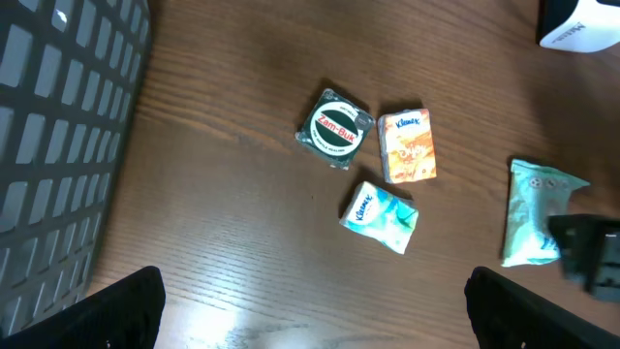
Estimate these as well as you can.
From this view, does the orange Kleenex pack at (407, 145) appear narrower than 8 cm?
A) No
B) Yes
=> B)
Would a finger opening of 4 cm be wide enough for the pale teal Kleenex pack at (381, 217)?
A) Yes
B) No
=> B)
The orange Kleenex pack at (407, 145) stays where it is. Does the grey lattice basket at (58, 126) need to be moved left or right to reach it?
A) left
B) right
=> B)
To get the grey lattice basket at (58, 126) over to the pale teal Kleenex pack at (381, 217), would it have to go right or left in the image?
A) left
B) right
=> B)
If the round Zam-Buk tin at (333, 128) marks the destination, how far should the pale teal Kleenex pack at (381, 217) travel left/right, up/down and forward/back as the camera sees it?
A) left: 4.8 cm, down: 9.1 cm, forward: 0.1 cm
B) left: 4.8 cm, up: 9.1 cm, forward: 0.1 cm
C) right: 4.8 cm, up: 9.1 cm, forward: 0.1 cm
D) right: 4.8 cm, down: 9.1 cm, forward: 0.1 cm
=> B)
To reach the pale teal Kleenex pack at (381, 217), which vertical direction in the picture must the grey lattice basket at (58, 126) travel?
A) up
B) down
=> B)
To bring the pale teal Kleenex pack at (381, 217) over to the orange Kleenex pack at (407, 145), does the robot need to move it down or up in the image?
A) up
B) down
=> A)
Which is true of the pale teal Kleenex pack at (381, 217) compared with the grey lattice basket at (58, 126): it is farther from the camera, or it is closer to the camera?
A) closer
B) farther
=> B)
